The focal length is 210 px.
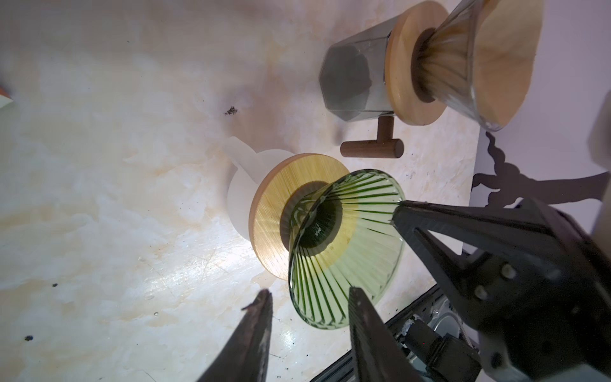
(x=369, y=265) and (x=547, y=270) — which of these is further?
(x=369, y=265)

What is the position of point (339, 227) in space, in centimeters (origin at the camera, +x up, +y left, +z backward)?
(-3.6, -2.6, -18.1)

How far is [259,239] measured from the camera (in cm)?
15.1

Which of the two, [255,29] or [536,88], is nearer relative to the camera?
[255,29]

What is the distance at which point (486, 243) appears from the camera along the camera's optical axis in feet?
0.39

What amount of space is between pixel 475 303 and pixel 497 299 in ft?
0.04

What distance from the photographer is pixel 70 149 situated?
162 mm

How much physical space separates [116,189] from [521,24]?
13.95 inches

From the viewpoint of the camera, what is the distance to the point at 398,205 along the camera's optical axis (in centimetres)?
15.0

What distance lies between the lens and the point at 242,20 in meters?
0.21

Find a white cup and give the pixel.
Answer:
[244,185]

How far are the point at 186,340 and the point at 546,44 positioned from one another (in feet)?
2.60

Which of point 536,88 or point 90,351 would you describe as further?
point 536,88

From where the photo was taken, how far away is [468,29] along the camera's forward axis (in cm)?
13.3

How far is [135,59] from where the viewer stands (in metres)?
0.17

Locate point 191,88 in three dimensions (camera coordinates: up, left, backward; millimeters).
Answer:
(79, 108, -195)

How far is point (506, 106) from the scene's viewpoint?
165mm

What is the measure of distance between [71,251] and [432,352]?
56.5cm
